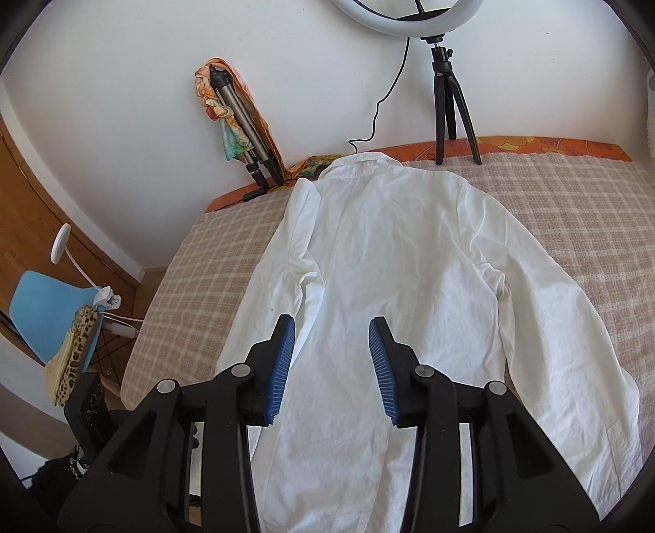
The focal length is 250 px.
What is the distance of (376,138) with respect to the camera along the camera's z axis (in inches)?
18.84

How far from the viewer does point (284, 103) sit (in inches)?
17.57

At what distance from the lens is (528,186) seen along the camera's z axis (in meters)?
0.285

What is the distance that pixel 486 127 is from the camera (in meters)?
0.382

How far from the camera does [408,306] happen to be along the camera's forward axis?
10.09 inches

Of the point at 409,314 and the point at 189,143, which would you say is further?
the point at 189,143

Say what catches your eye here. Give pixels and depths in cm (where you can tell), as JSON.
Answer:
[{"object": "blue chair", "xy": [45, 304]}, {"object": "colourful scarf", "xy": [234, 140], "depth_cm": 47.2}, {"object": "white long-sleeved shirt", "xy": [401, 267], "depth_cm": 29.5}, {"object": "small tripod", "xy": [450, 103], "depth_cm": 34.4}]

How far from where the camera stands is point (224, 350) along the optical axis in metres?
0.304

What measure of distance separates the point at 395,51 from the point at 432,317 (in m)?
0.425

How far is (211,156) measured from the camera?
23.28 inches

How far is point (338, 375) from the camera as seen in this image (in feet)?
0.803

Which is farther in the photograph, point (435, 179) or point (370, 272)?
point (435, 179)

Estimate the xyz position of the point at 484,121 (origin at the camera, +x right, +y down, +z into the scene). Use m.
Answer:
(0.308, -0.273, 0.375)

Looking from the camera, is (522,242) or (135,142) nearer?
(522,242)

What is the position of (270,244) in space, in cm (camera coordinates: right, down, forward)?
(-9.5, -2.4, 40.5)

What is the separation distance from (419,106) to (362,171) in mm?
178

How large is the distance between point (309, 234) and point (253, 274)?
10.7cm

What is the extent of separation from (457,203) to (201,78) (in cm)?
50.8
